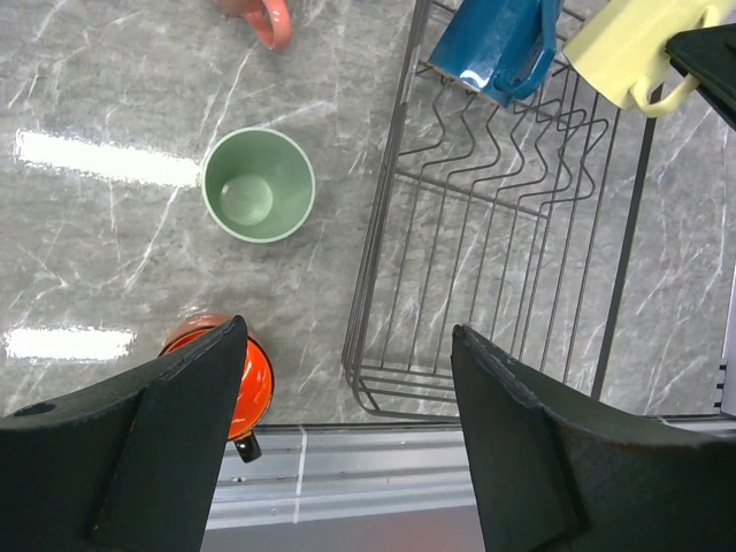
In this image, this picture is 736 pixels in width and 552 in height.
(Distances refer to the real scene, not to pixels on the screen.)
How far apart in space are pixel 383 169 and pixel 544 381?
1.249 ft

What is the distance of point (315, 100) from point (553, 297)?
1.162 feet

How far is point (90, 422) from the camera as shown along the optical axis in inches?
2.68

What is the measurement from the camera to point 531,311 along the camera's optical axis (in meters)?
0.532

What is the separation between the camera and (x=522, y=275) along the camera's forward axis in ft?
1.717

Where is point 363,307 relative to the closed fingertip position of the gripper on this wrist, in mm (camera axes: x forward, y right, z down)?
(302, 3, 11)

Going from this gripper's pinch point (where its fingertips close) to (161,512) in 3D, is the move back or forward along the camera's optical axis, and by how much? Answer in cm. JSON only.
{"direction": "back", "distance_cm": 5.8}

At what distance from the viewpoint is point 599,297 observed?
1.867ft

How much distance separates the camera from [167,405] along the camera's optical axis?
92 mm

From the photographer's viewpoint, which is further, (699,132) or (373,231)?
(699,132)

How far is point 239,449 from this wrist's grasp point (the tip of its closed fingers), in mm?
254

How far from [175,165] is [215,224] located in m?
0.060

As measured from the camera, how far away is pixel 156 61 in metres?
0.374

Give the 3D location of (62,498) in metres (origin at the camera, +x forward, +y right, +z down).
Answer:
(0.063, -0.043, 0.031)

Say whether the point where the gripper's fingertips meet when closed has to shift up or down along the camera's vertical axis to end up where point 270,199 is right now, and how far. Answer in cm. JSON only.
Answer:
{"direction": "up", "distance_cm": 9.1}

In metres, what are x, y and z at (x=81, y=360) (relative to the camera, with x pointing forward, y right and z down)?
(0.370, -0.237, 0.068)

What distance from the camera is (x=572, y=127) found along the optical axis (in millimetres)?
534

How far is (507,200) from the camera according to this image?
1.668 ft

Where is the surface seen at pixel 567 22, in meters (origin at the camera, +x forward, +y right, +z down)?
(0.520, 0.235, -0.300)

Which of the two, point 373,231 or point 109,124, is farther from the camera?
point 373,231

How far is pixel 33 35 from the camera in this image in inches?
13.50

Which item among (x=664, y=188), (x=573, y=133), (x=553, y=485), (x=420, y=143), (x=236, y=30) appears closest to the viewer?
(x=553, y=485)

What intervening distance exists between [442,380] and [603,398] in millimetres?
249

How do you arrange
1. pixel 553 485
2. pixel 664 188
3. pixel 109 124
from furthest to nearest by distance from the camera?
pixel 664 188 > pixel 109 124 > pixel 553 485

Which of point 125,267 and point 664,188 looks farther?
point 664,188

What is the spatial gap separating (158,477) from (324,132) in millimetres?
384

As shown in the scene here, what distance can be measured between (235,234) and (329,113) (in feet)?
0.613
